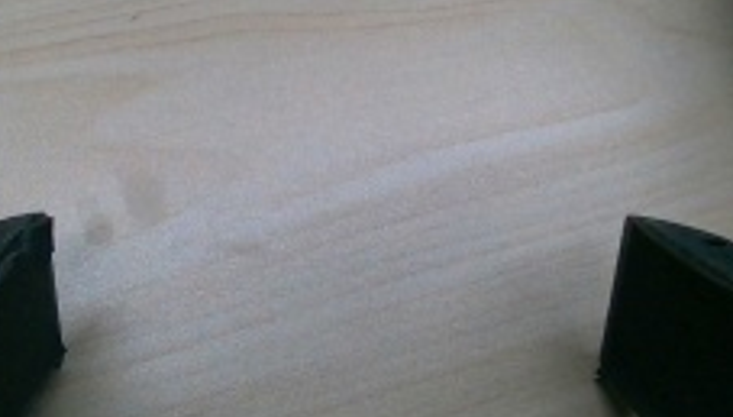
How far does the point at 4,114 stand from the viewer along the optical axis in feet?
0.39

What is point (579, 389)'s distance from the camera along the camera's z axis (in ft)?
0.35

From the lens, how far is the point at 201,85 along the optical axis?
127mm

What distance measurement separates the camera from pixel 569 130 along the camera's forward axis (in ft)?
0.43

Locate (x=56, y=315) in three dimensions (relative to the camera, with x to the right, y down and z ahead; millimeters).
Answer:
(-46, 16, 99)

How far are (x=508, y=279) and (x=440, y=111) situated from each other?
0.110 feet

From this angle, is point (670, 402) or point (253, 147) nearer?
point (670, 402)

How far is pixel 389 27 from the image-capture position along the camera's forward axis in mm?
138

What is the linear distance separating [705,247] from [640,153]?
0.154 ft

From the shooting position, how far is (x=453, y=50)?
0.449 feet

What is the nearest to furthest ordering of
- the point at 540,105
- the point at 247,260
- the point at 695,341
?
the point at 695,341 → the point at 247,260 → the point at 540,105

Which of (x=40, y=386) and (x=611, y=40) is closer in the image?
(x=40, y=386)

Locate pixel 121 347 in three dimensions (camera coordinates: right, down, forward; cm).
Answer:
(-3.7, 2.1, 10.2)

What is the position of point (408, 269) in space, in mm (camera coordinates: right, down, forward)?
(6, 10, 113)

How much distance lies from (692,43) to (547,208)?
0.05 meters

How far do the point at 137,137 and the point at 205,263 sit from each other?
28 millimetres

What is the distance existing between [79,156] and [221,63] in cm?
3.2

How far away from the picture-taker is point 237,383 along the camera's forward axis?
0.332 feet

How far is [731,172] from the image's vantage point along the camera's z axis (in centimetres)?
12.9

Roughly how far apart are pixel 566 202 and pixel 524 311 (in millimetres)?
22

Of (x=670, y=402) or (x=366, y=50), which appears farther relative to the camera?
(x=366, y=50)

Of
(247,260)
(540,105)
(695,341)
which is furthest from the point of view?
(540,105)

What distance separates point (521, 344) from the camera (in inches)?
4.31
